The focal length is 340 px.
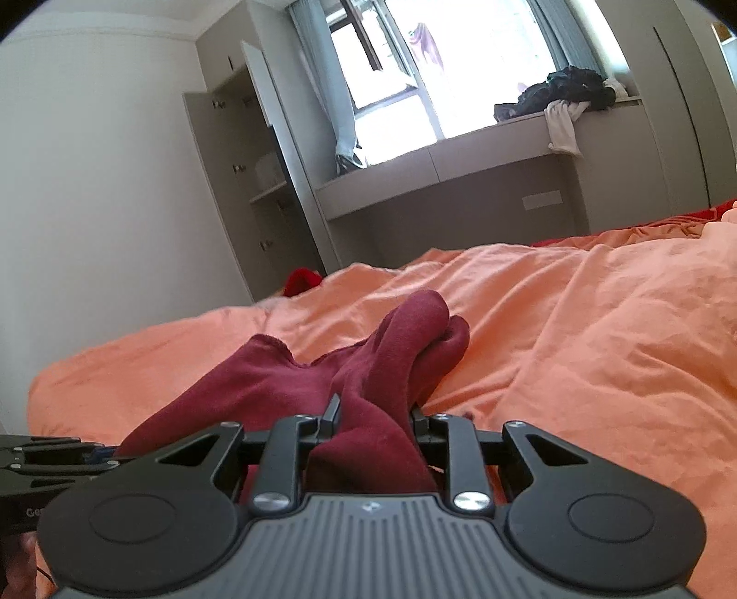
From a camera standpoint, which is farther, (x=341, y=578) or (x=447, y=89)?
(x=447, y=89)

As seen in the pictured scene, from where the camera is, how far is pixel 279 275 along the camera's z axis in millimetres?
2254

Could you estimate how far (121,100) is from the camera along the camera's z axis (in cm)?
124.1

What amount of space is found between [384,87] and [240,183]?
123.1 centimetres

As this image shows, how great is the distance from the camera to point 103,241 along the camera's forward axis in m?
1.236

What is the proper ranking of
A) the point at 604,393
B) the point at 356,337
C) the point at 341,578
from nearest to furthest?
1. the point at 341,578
2. the point at 604,393
3. the point at 356,337

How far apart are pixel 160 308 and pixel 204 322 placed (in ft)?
2.961

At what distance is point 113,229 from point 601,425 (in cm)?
187.7

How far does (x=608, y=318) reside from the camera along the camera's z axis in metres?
0.266

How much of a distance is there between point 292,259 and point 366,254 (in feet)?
1.841

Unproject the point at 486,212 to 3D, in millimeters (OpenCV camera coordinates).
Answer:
(712, -698, 2017)

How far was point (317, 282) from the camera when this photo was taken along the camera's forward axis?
134.3 cm

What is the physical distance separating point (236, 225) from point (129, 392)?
1.695 meters

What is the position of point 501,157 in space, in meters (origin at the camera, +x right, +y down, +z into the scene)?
(0.597, -0.774, 1.400)

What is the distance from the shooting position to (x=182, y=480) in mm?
53

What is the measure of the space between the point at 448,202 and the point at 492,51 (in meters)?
1.247

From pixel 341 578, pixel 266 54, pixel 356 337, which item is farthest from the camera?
pixel 266 54

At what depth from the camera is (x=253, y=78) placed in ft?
4.757

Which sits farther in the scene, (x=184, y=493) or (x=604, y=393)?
(x=604, y=393)

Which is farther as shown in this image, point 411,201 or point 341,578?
point 411,201

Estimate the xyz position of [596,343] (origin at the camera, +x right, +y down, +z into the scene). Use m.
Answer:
(0.180, 0.017, 0.236)

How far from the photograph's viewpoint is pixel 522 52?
164.7 cm

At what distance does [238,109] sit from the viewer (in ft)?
6.615
